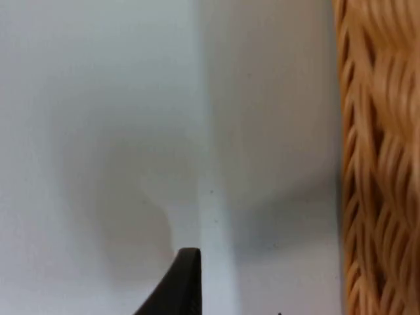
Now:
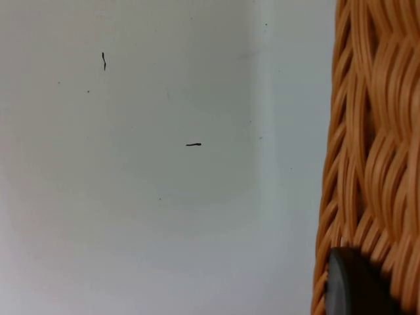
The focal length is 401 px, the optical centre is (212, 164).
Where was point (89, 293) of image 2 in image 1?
out of view
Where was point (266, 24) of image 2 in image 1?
out of view
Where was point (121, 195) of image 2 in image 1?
out of view
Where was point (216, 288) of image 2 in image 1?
out of view
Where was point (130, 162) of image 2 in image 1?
out of view
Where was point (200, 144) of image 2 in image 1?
out of view
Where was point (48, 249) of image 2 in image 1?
out of view
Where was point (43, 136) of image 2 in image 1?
out of view
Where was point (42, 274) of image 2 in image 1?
out of view
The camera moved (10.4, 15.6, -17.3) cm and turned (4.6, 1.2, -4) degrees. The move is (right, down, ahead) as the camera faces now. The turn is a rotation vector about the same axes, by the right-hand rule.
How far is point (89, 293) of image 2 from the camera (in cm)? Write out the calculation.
In image 1: out of view, so can't triangulate
Estimated depth ~ 34.1 cm
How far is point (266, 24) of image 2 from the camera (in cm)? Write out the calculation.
In image 1: out of view, so can't triangulate
Estimated depth ~ 36.5 cm
